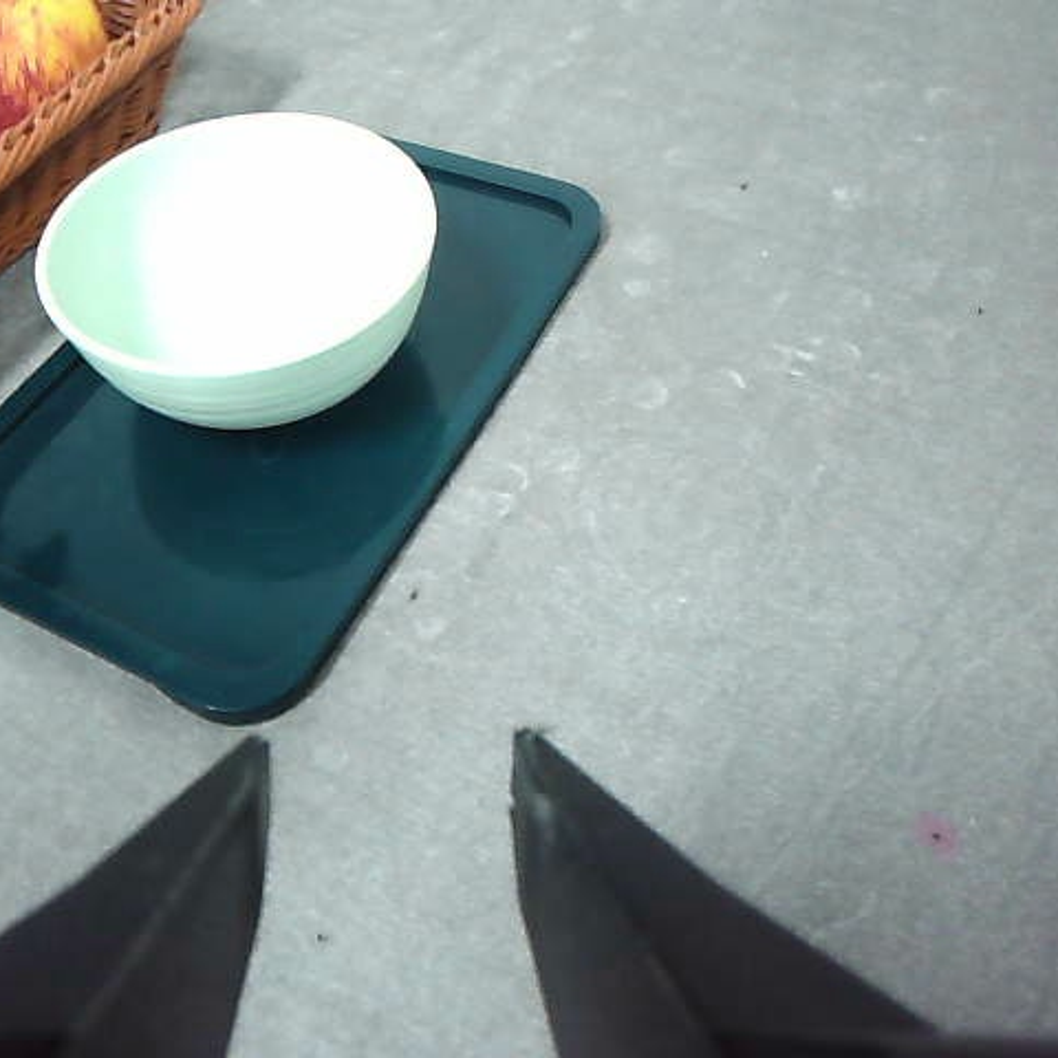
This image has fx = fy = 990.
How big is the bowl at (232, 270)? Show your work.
Physical size ≈ 12.7 cm
Edge pixels: (36, 271), (426, 271)
Apparent size = 426 - 36 = 390 px
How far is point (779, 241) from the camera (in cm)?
40.3
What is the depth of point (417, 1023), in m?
0.249
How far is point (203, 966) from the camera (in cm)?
9.3
